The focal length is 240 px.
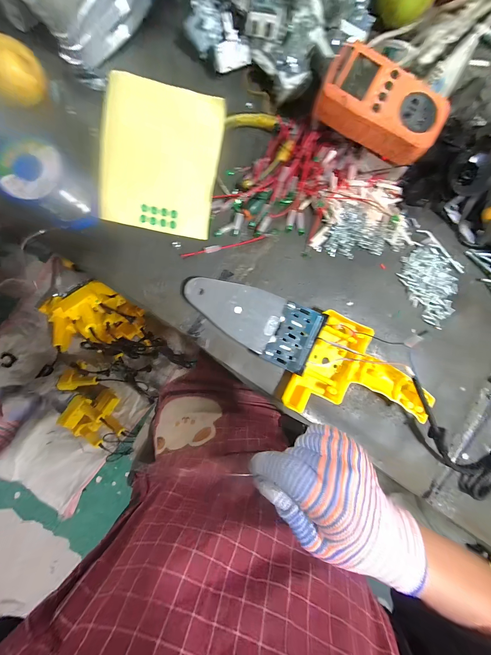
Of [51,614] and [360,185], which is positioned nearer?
[51,614]

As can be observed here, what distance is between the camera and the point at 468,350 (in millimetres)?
327

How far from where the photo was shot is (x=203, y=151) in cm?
27.3

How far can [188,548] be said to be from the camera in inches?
7.26

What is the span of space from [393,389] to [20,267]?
1436 millimetres

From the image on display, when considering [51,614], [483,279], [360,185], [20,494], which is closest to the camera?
[51,614]

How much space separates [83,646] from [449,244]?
0.507 metres

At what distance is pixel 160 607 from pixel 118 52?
54.8 cm

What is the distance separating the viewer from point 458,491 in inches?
12.86

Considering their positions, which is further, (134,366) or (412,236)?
(134,366)

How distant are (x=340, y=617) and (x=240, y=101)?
525mm

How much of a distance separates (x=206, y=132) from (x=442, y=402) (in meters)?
0.450

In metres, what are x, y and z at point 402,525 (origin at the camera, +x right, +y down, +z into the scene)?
(0.125, 0.157, 0.189)

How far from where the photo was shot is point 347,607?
0.585ft

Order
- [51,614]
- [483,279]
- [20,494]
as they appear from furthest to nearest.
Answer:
[20,494], [483,279], [51,614]

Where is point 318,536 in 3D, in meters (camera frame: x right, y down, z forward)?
(0.052, 0.150, 0.171)

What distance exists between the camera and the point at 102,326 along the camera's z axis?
2.920 ft

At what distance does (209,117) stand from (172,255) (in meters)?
0.156

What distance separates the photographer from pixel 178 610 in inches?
6.25

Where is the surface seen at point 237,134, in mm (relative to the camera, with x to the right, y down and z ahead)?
(-10, -239, 296)

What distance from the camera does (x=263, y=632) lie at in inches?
6.18

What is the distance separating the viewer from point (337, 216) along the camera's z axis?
0.299 metres

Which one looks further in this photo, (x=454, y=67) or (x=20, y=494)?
(x=20, y=494)
